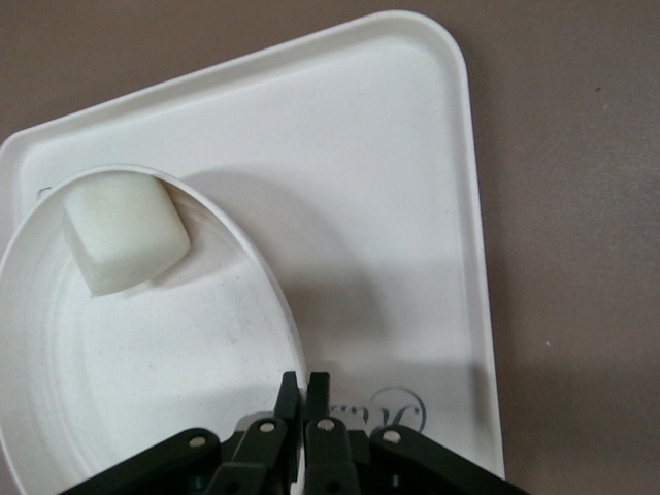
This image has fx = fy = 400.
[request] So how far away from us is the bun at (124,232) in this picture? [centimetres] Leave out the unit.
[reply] 16.9
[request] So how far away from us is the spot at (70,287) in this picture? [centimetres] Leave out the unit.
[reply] 20.9
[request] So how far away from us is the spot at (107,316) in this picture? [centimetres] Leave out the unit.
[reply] 20.9
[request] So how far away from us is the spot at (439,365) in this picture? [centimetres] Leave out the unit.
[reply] 16.7
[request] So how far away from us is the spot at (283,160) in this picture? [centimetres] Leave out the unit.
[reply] 19.5
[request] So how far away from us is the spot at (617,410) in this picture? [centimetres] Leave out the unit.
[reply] 14.4
